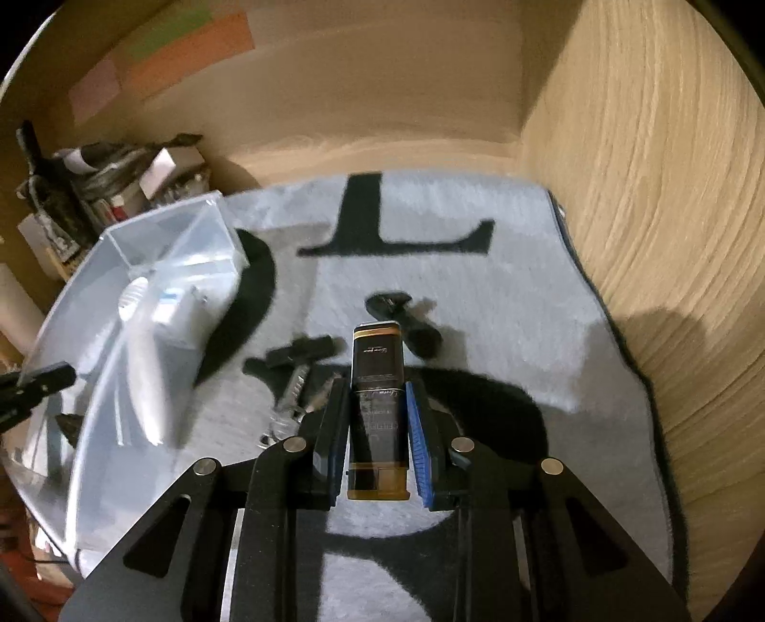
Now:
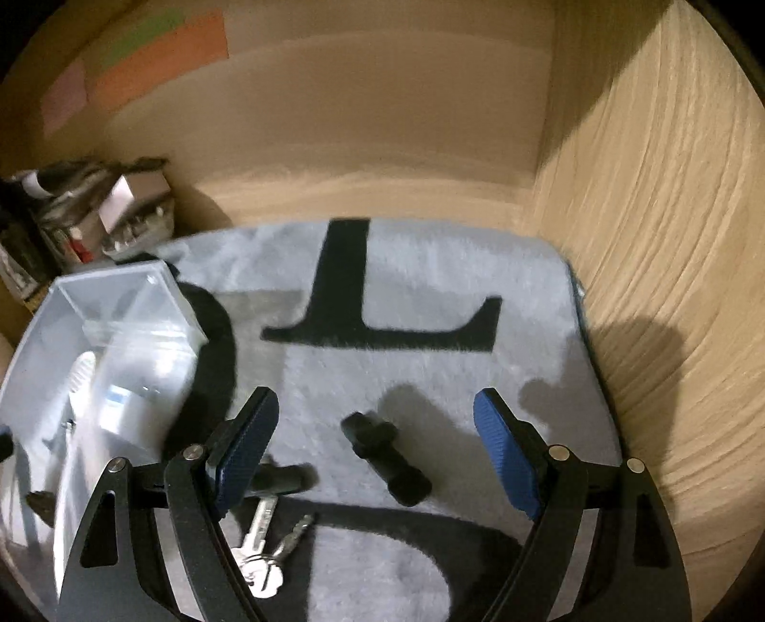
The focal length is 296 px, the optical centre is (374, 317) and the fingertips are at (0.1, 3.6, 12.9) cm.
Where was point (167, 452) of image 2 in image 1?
[210, 347]
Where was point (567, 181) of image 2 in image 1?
[542, 128]
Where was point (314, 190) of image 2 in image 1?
[332, 154]
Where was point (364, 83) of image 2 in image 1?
[368, 65]
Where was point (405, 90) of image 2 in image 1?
[402, 69]
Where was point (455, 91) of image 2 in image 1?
[443, 67]
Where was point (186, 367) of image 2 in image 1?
[230, 281]
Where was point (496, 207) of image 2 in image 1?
[490, 161]
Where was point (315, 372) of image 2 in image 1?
[342, 274]
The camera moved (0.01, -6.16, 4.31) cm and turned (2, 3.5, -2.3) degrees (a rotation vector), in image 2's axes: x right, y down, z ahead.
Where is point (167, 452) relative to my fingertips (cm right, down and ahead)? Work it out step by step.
In image 1: (210, 347)
Lens distortion: too large to triangulate
Depth by eye ≈ 13.9 cm
Right of the camera ≈ -13.2 cm
Down from the camera ≈ 8.6 cm
From the fingertips = (right, down, depth) − fingertips = (-13.2, 8.6, 13.9) − (0.1, 3.6, 12.9) = (-13.3, 5.0, 1.0) cm
If I closed now, would that point be between the fingertips? no
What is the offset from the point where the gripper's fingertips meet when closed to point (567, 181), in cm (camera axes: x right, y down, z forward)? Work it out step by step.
In image 1: (542, 128)
Lens distortion: too large to triangulate
Depth by eye ≈ 19.5 cm
Right of the camera ≈ 16.7 cm
Down from the camera ≈ -11.7 cm
From the fingertips = (right, down, depth) − fingertips = (16.7, -11.7, 19.5) − (0.1, 3.6, 12.9) = (16.6, -15.3, 6.6) cm
If I closed now, would that point be between the fingertips? no
